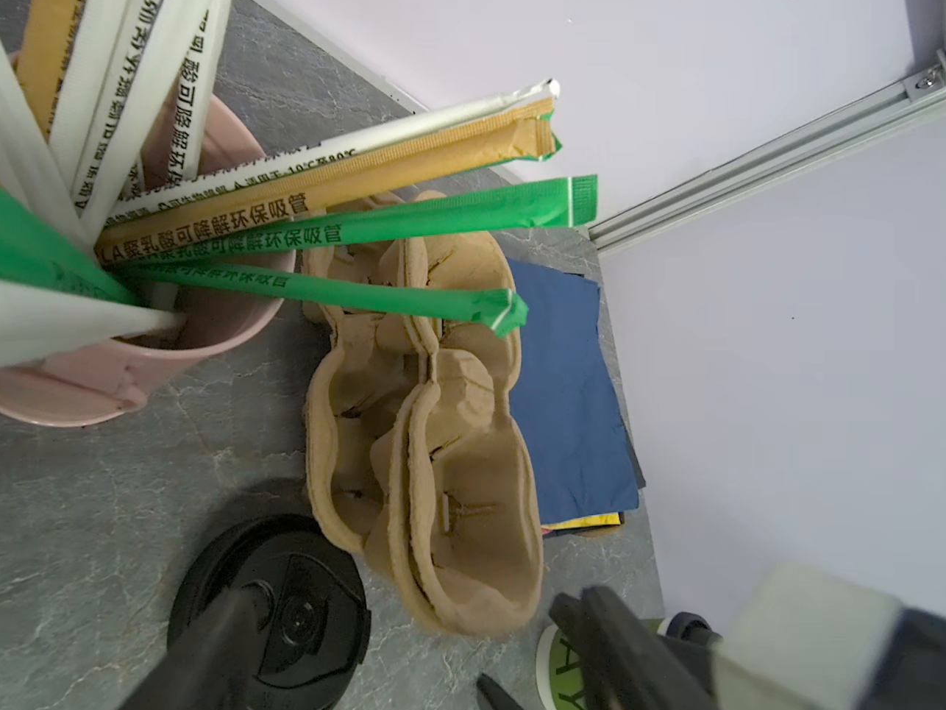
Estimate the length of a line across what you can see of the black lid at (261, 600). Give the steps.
Real size ≈ 8.6 cm
Edge pixels: (214, 540), (338, 699)
Size in pixels = √((338 − 214)² + (699 − 540)²) = 202 px
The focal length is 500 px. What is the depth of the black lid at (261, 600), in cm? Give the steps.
Distance from the camera = focal length × real size / size in pixels = 500 × 8.6 / 202 = 21.3 cm
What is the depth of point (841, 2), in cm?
44.4
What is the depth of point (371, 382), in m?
0.297
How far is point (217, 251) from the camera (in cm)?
18.1
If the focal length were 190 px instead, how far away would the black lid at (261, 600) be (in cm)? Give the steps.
Distance from the camera = focal length × real size / size in pixels = 190 × 8.6 / 202 = 8.1 cm
